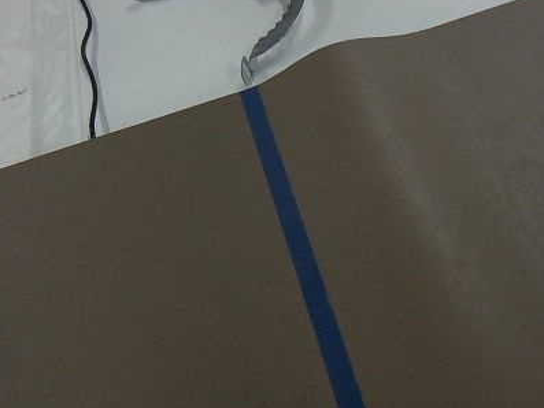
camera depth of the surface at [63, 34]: 0.55 meters
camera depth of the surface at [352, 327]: 0.26 meters
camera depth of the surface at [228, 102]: 0.34 meters
